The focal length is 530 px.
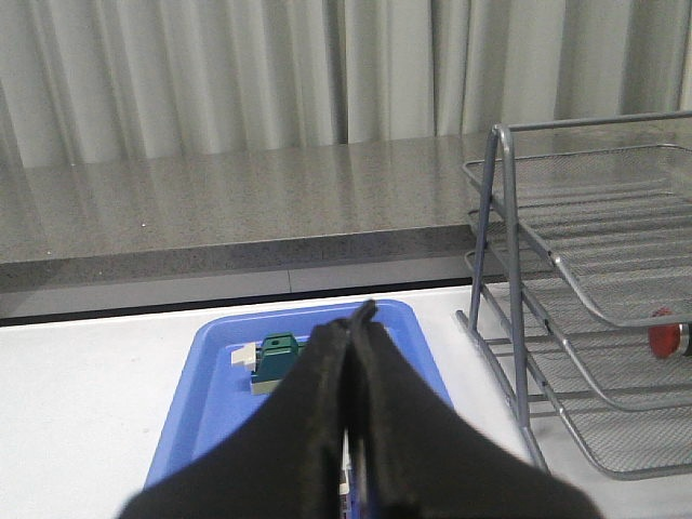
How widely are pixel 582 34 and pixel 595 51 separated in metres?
0.051

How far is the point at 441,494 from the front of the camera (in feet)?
0.198

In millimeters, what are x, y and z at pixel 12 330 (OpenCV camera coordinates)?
(-459, 130, 734)

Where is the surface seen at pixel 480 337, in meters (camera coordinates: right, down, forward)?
(0.150, 0.115, 0.598)

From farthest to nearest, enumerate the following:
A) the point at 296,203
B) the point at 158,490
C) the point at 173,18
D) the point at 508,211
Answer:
the point at 173,18, the point at 296,203, the point at 508,211, the point at 158,490

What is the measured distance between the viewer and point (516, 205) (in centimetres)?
44.2

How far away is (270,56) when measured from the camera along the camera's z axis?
3.907ft

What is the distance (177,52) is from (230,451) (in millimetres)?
1267

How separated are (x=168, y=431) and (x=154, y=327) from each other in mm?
254

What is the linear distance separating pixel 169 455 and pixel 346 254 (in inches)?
13.99

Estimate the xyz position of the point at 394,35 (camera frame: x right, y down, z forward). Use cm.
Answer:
(10.5, -44.5, 118.3)

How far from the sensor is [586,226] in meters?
0.555

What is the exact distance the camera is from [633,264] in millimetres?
488

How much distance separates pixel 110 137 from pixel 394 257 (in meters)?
0.868

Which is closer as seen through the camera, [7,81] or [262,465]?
[262,465]

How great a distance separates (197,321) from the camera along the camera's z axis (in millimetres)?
716

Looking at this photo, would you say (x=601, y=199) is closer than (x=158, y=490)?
No

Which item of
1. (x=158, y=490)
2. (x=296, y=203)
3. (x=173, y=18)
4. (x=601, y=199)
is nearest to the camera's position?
(x=158, y=490)

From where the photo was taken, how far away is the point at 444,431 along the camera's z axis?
0.245 feet

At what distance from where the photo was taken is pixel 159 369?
24.45 inches

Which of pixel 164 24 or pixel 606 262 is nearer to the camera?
pixel 606 262

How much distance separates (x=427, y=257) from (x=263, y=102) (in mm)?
668

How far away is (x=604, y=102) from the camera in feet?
4.226
